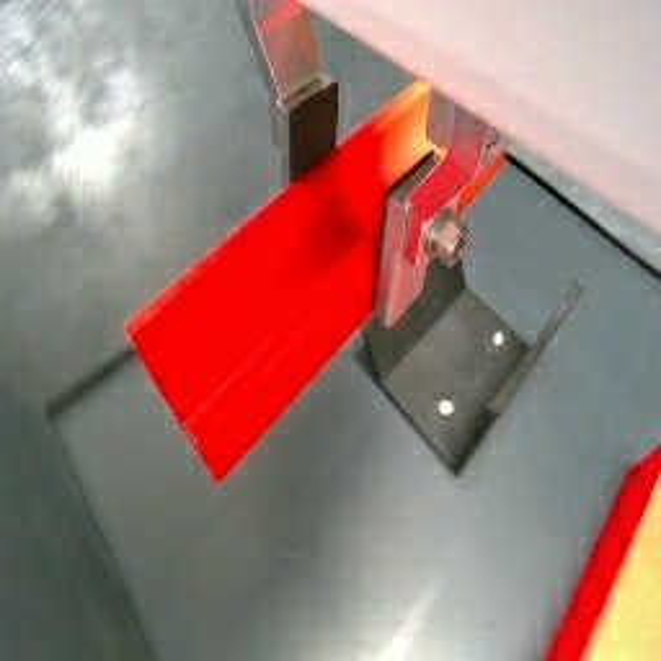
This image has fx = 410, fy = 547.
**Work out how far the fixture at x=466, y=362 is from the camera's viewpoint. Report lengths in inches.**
13.2 in

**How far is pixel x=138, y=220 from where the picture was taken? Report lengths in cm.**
32.2 cm

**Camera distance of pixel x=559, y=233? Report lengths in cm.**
42.8 cm

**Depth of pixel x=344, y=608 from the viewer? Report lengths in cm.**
25.4 cm

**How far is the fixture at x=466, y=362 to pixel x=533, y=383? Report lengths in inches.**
2.4 in

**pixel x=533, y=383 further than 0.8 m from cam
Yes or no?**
no

